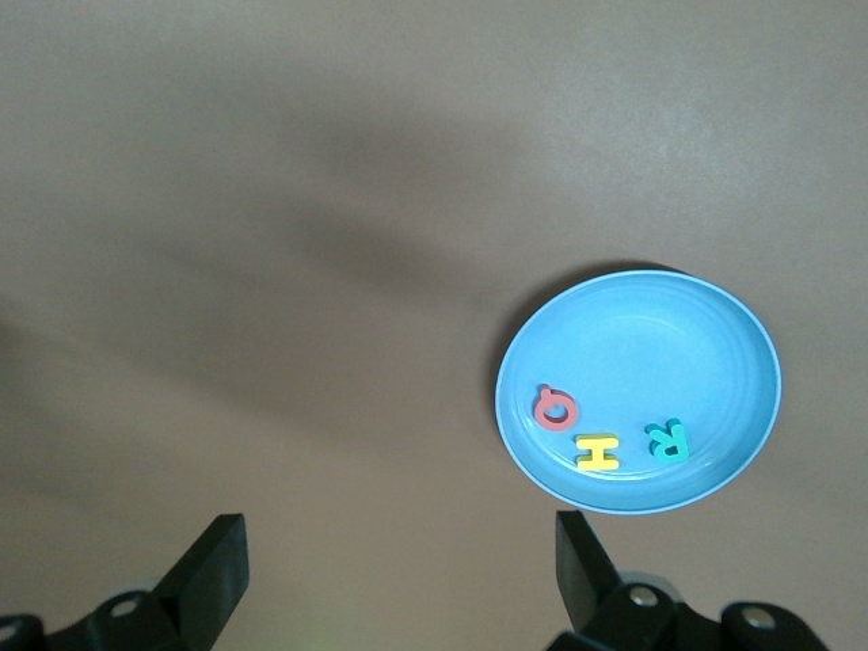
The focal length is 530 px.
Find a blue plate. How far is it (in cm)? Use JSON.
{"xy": [643, 358], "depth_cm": 38.3}
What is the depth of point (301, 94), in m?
0.353
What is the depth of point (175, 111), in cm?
36.7
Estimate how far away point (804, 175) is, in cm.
33.3
